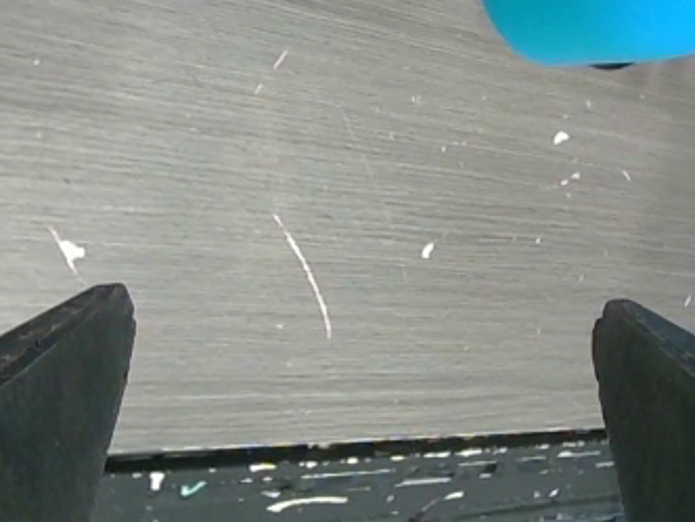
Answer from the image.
Prompt: At what distance from the camera does the surface at 497,489 appear? No need to be exact. Reply in plain English.
Response: The camera sees the surface at 497,489 at a depth of 21 inches.

Prompt: Checking: how far is the surface at 559,504 from my camera right now? No need to be exact. Reply in plain English.
Response: From the viewpoint of this photo, the surface at 559,504 is 23 inches away.

Prompt: I wonder if the surface at 340,212 is further away from the camera than the surface at 649,485. (Y/N)
Response: Y

Prompt: Nearer to camera: the surface at 513,193, or the surface at 155,137? Reply in plain English.
Response: Between the surface at 513,193 and the surface at 155,137, the one more in the foreground is the surface at 155,137.

